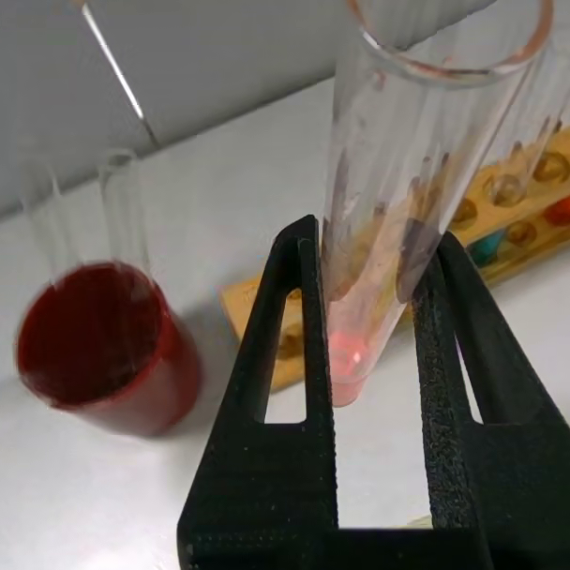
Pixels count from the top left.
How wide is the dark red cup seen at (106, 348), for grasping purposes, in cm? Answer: 10.4 cm
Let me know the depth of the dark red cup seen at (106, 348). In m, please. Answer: 0.360 m
